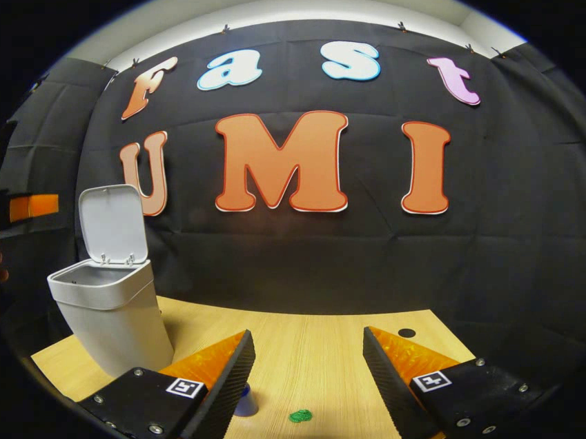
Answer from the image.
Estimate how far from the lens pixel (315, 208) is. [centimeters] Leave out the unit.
56.9
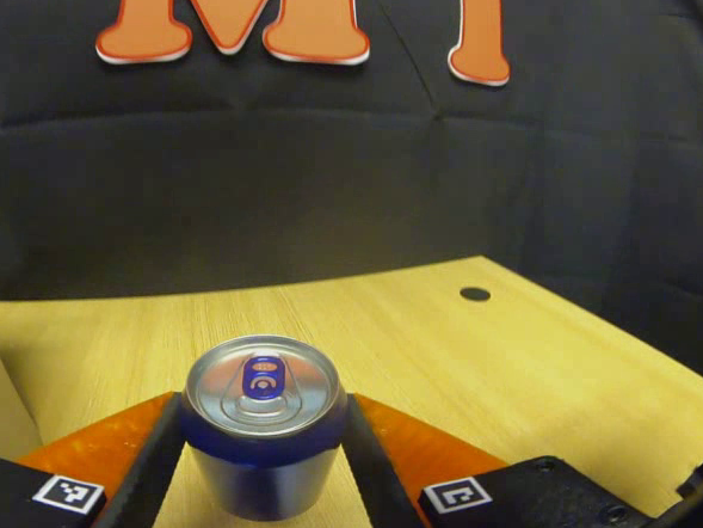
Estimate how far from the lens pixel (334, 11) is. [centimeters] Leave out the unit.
42.9
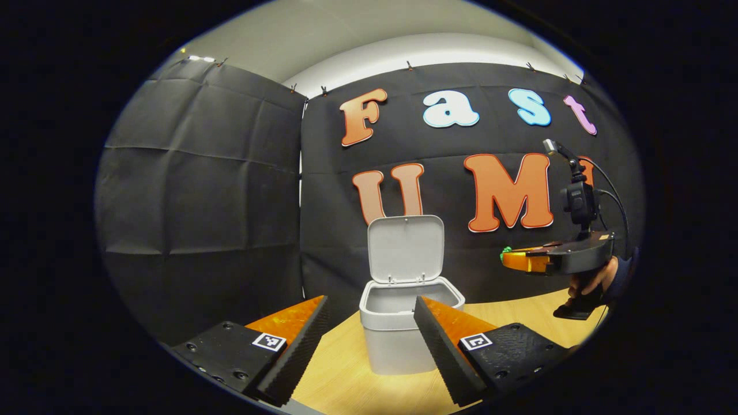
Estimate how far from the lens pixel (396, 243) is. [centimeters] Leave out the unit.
49.2
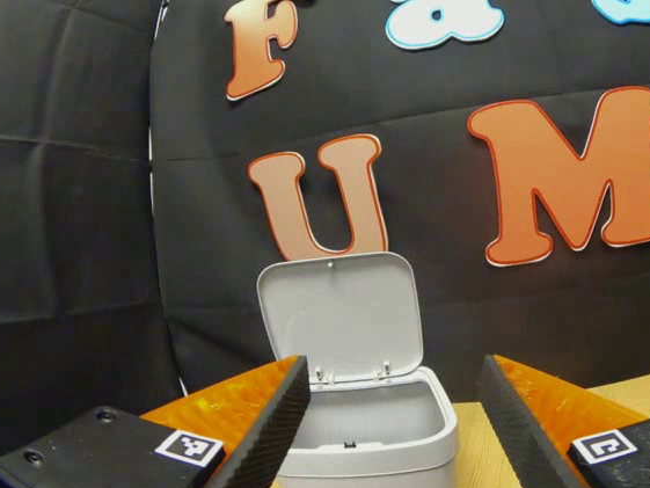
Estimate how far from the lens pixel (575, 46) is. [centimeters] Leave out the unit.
48.2
